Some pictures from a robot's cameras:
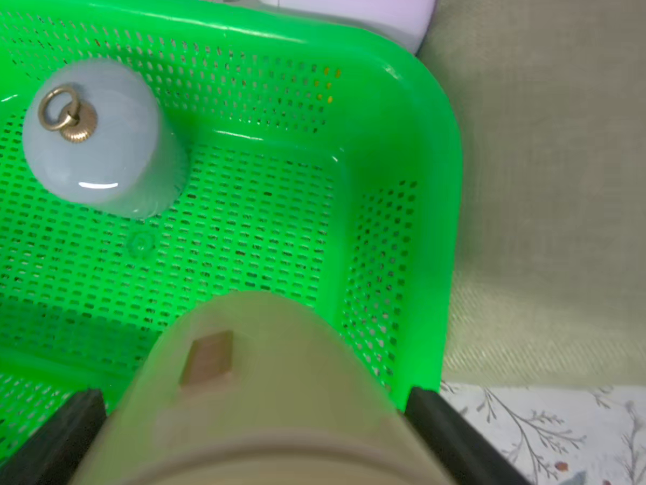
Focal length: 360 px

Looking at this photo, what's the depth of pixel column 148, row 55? About 21.2 cm
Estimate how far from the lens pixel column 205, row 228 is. About 27.5 cm
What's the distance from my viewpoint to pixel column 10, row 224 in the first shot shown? About 24.9 cm
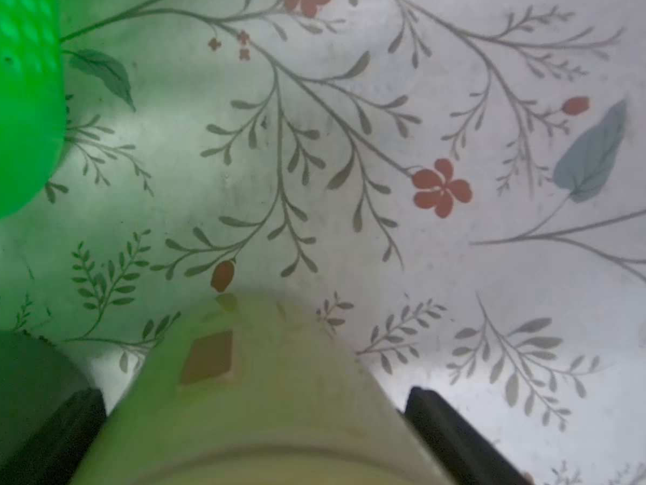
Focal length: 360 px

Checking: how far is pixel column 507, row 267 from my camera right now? About 14.1 cm
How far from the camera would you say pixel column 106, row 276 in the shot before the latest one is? About 26.0 cm
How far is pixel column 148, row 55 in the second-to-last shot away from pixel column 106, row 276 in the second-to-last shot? About 15.8 cm
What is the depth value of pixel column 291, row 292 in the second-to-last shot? About 28.2 cm
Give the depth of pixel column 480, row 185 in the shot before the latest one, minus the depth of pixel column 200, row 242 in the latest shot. 8.7 cm
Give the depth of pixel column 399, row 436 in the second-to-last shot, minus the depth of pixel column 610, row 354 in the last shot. -8.1 cm
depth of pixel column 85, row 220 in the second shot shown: About 11.7 cm
